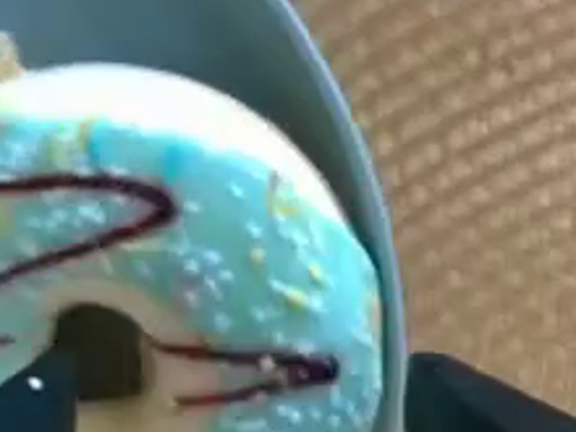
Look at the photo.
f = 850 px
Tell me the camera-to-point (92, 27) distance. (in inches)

approximately 5.3 inches

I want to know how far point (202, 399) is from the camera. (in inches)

approximately 4.6 inches

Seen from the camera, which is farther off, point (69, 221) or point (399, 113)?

point (399, 113)

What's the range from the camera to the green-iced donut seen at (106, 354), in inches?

approximately 4.6 inches

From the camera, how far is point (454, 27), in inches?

approximately 5.5 inches

